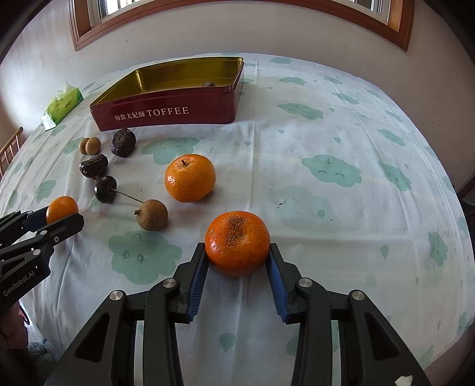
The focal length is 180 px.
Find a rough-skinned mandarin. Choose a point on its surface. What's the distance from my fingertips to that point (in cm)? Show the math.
Where the fingertips would meet: pixel (238, 252), depth ~ 12.9 cm
Rough-skinned mandarin: pixel (237, 240), depth ~ 10.1 cm
Ahead = object depth - fingertip depth = 10.1 - 12.9 = -2.8 cm
Right of the fingertips ~ 0.0 cm
Down from the fingertips ~ -1.5 cm
Straight-line distance = sqrt(ahead**2 + right**2 + down**2) = sqrt((-2.8)**2 + 0.0**2 + (-1.5)**2) = 3.2 cm
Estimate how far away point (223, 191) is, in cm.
15.8
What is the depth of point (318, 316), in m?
0.054
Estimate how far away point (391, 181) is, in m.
0.168
